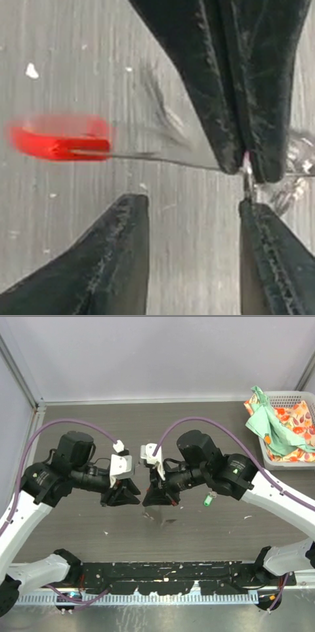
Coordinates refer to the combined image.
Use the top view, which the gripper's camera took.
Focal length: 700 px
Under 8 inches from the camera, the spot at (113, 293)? Yes.
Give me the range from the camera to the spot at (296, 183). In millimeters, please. 440
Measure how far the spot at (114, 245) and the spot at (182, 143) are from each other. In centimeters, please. 33.5
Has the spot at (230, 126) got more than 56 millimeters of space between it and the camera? Yes.
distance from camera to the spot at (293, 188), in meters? 0.439
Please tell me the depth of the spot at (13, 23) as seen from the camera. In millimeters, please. 465
